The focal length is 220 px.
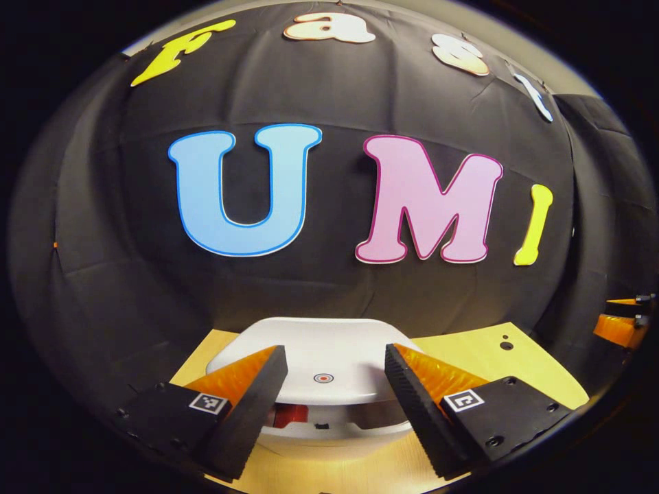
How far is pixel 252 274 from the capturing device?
0.485 m

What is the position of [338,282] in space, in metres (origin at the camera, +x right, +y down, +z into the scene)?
(0.021, 0.093, 0.500)

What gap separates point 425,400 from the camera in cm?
6.7

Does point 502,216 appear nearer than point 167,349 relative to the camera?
Yes

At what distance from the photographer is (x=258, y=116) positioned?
0.350 metres

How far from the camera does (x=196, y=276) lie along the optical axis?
48.4 cm

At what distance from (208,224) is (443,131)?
0.557 m

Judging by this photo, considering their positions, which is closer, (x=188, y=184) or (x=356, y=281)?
(x=188, y=184)

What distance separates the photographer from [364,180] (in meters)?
0.408

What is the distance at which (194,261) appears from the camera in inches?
18.26

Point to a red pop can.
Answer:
[290,414]

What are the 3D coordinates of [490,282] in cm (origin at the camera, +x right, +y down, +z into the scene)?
(48.5, 11.7, 52.5)

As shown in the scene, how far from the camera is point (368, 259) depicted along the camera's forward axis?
471 millimetres

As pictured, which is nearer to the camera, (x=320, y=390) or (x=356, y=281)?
(x=320, y=390)

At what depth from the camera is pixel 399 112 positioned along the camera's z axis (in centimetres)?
35.6

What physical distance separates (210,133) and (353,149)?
29.7 cm

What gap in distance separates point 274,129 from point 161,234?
0.385 meters

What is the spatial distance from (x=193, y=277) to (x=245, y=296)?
15.1 centimetres
